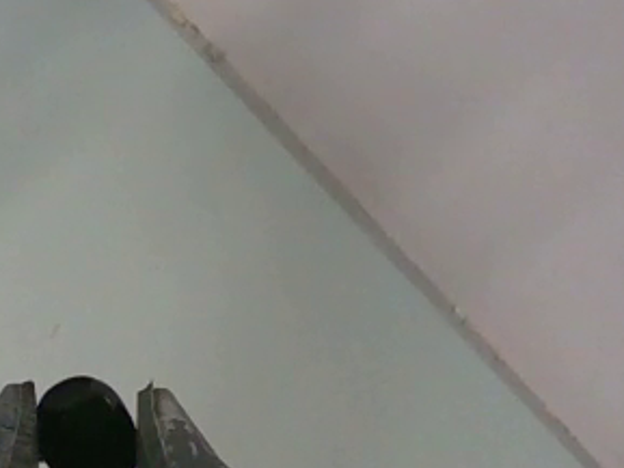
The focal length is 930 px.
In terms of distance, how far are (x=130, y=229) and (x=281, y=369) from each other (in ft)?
0.44

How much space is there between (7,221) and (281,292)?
196 millimetres

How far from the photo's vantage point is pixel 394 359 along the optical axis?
2.208 feet

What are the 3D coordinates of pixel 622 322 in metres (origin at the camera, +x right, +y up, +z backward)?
(0.204, -0.062, -0.691)

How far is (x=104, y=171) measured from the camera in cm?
56.8

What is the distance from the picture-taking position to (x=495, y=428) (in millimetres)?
715

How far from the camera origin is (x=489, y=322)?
0.74 metres

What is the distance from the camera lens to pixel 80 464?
0.13 metres

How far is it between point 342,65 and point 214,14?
9.5 centimetres

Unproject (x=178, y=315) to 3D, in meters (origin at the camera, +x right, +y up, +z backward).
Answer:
(-0.082, -0.050, -0.564)

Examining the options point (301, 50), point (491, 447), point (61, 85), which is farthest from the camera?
point (491, 447)

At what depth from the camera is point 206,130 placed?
636 millimetres

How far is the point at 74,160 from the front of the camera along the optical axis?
0.56 metres

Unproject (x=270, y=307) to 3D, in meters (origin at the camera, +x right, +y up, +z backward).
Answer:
(-0.029, -0.048, -0.616)

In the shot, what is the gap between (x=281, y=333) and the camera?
2.014 feet

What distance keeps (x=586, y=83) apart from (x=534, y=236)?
0.390 ft

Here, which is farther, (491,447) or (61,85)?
(491,447)

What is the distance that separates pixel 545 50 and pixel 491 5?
0.135ft

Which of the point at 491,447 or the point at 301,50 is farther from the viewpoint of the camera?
the point at 491,447

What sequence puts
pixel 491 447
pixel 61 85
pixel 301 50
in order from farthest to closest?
pixel 491 447, pixel 301 50, pixel 61 85

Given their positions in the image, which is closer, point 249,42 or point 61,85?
point 61,85

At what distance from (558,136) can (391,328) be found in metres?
0.17

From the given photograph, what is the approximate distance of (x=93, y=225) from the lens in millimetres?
547
